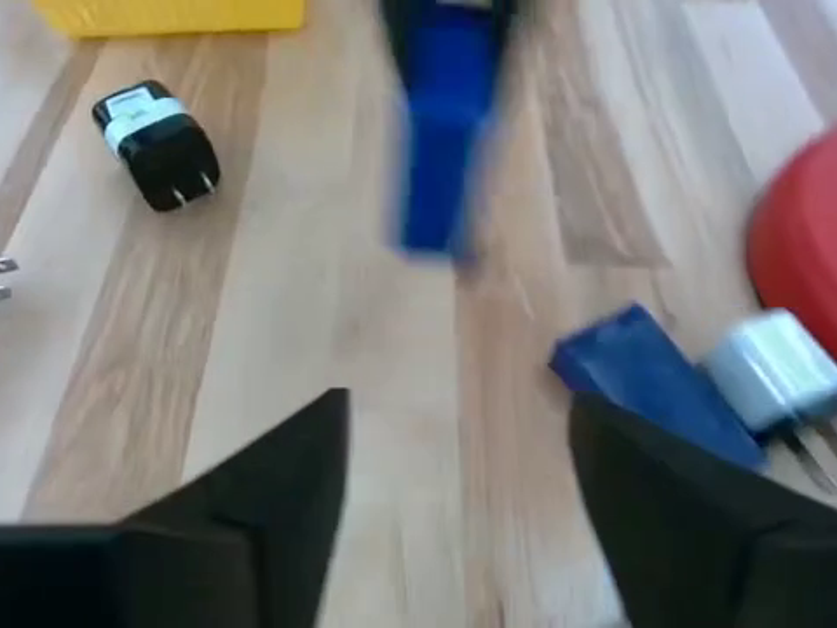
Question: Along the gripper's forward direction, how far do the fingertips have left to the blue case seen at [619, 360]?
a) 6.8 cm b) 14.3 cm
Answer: a)

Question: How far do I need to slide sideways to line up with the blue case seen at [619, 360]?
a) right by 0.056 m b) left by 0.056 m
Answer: a)

